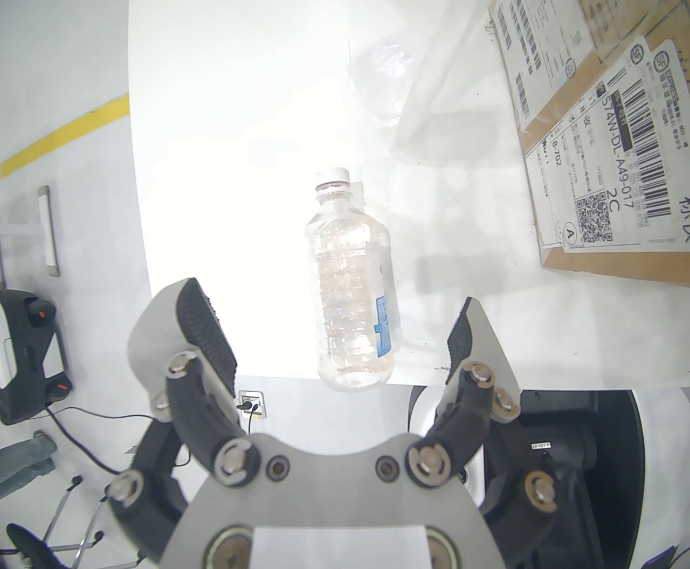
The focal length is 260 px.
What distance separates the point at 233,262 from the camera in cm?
28.5

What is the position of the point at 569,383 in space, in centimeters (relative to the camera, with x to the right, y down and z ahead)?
(20.3, 8.3, 21.1)

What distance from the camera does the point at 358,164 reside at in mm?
239

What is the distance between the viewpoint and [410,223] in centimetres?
23.2

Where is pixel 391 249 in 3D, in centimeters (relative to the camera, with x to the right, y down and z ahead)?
(5.2, -3.6, 23.8)

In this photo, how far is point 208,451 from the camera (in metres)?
0.061

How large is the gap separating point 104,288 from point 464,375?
1.593 metres

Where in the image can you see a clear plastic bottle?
(350,291)

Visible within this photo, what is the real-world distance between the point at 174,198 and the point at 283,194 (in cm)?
14.3

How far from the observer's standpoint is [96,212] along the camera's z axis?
1.169 metres

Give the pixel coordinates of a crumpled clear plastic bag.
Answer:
[385,80]

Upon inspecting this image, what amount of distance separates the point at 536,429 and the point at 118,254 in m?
1.634

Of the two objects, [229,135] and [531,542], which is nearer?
[531,542]

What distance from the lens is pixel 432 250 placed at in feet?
0.752

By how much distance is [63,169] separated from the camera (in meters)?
1.221

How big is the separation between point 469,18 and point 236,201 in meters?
0.276

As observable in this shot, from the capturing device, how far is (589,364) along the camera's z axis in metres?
0.205

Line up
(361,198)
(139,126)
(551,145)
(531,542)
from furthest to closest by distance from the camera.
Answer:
1. (139,126)
2. (361,198)
3. (551,145)
4. (531,542)

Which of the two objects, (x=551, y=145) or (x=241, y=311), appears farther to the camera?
(x=241, y=311)
